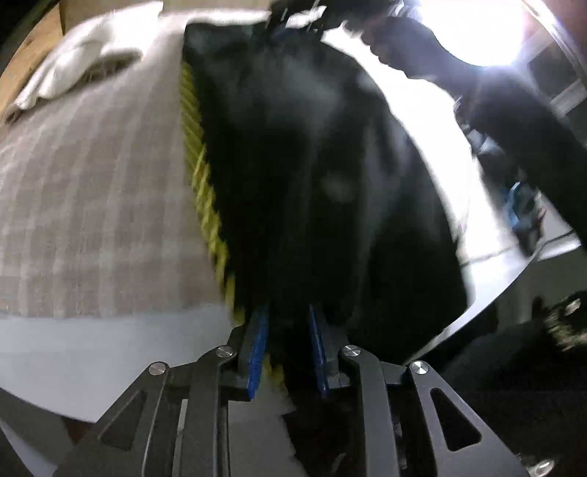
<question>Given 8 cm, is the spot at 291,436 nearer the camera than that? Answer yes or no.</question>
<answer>No.</answer>
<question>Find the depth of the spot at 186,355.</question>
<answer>About 14.4 cm.</answer>
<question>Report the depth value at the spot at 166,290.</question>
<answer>About 15.3 cm.</answer>
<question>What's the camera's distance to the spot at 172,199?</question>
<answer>About 17.5 cm.</answer>
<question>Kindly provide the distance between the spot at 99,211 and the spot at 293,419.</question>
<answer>About 24.7 cm.</answer>
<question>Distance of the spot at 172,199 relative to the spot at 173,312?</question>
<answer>About 9.6 cm.</answer>
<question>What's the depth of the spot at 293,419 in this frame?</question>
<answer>About 15.1 cm.</answer>
